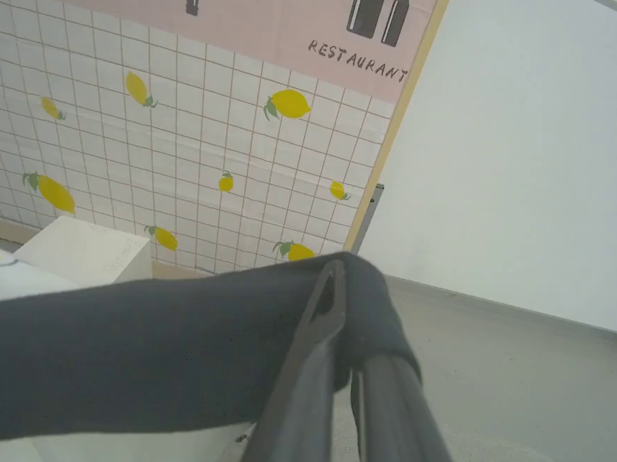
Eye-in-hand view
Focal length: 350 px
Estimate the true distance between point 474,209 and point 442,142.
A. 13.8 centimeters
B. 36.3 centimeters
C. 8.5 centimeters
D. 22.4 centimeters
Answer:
D. 22.4 centimeters
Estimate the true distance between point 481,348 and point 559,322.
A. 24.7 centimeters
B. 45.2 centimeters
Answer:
B. 45.2 centimeters
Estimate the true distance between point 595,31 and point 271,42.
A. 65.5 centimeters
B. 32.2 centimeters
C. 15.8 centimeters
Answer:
A. 65.5 centimeters
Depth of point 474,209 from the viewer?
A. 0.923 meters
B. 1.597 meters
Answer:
A. 0.923 meters
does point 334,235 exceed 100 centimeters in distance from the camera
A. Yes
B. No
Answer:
B. No
